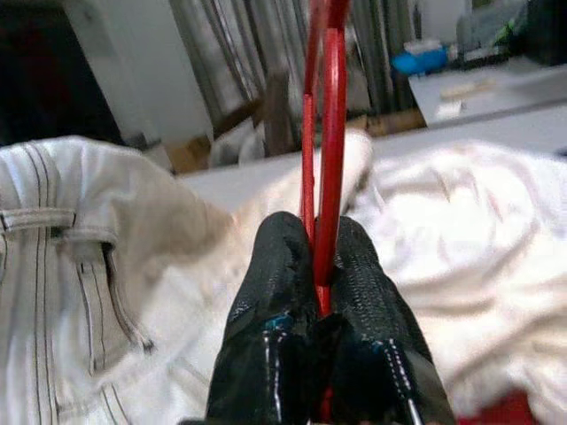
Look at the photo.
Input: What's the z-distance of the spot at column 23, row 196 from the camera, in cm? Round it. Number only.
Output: 25
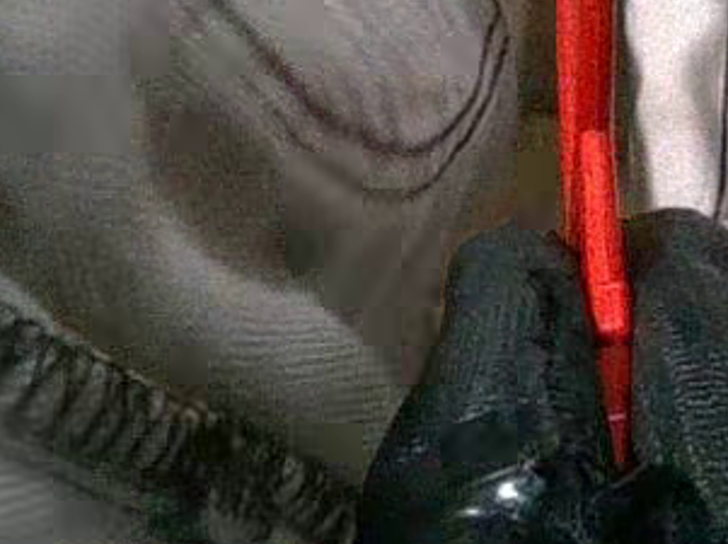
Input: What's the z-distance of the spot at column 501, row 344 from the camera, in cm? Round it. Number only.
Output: 6
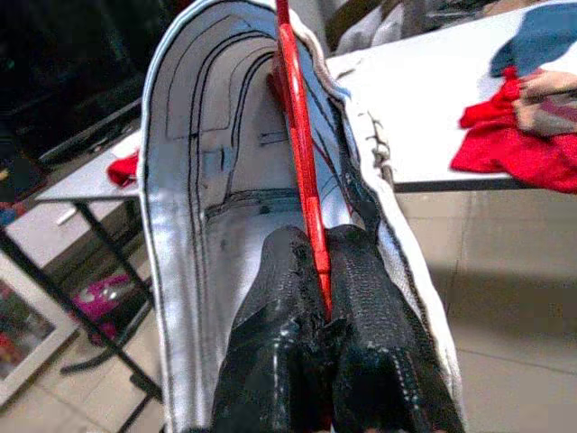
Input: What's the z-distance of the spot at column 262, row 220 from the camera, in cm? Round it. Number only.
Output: 18
